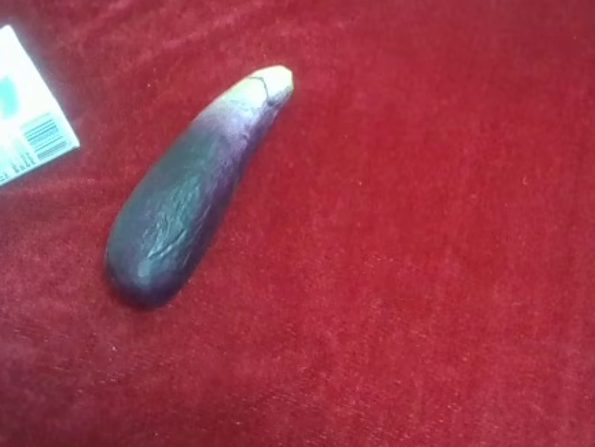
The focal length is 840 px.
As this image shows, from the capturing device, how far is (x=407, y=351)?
386 mm

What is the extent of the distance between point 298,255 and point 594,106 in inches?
7.20

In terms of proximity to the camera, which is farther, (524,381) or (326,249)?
(326,249)

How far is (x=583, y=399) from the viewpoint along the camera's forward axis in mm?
365

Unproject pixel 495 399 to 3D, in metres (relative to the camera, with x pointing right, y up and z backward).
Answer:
(0.087, -0.077, -0.369)

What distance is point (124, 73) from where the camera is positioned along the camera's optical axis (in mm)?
504

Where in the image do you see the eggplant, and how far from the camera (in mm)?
[190, 190], 400 mm

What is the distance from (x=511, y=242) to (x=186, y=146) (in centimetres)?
16.7

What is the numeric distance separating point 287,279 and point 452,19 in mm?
199

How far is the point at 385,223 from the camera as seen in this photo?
425 millimetres

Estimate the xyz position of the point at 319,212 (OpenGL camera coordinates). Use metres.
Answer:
(0.011, 0.006, -0.433)

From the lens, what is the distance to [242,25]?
516 mm

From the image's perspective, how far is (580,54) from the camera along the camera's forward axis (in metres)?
0.475

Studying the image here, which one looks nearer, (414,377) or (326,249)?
(414,377)

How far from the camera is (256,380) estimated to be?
38.7 cm

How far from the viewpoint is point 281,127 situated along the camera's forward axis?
0.468 m

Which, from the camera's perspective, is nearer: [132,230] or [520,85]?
[132,230]

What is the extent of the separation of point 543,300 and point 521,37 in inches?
6.82
